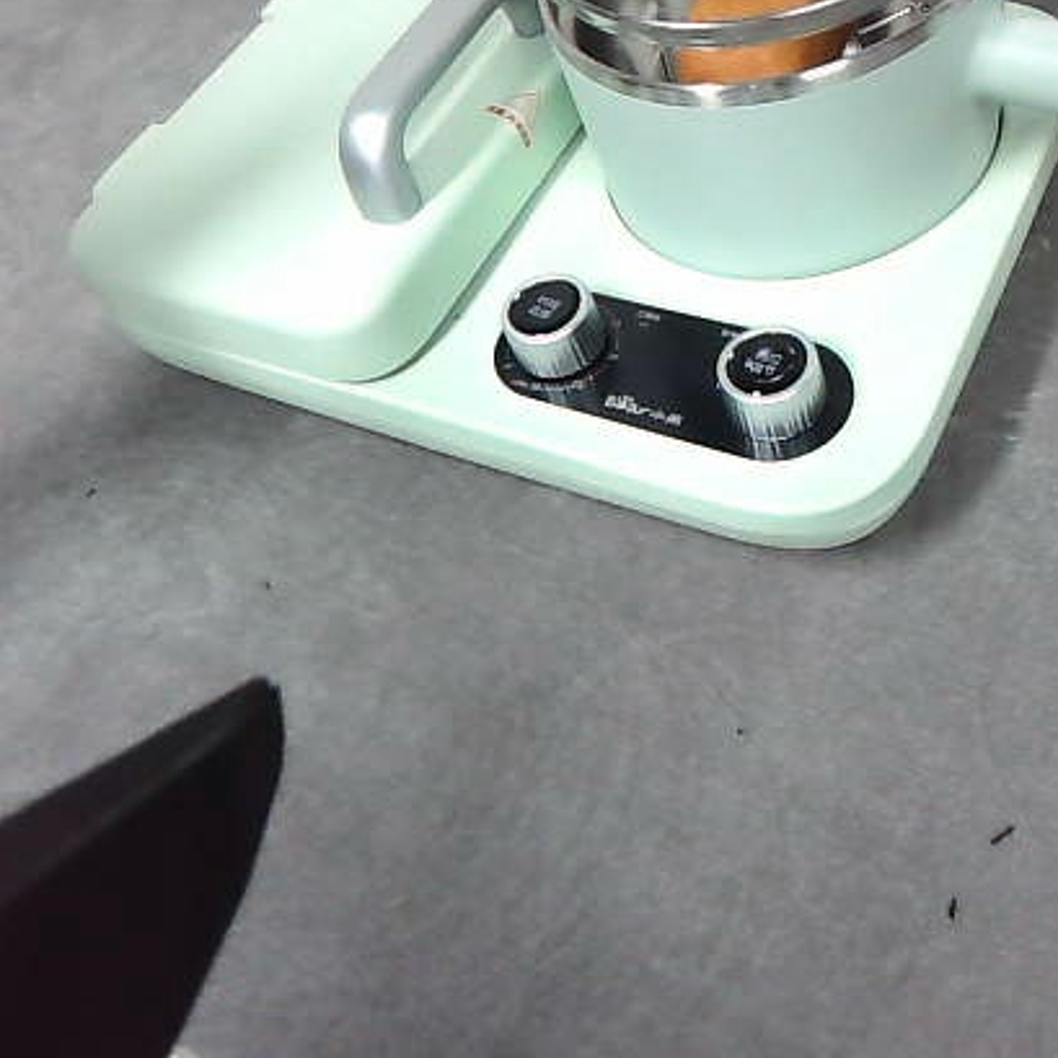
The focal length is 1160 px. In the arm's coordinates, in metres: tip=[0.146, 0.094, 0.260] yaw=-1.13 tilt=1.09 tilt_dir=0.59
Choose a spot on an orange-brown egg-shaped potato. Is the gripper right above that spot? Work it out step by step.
Orange-brown egg-shaped potato: at (769, 1)
Where the gripper would land: below the picture
Offset right in the picture ~ 0.002 m
Offset up in the picture ~ 0.289 m
Picture right, in the arm's axes = (cos(yaw), sin(yaw)) = (cos(-1.13), sin(-1.13)) = (0.427, -0.904)
Picture up, in the arm's axes = (-sin(yaw), cos(yaw)) = (0.904, 0.427)
Move = offset right * picture right + offset up * picture up = 0.002 * (0.427, -0.904) + 0.289 * (0.904, 0.427) = (0.262, 0.122) m
Target = tip + move = (0.146, 0.094) + (0.262, 0.122) = (0.408, 0.216) m
Length of the move = sqrt(0.262**2 + 0.122**2) = 0.289 m
Lined up (within 0.02 m)? 0.289 >= 0.02, so no
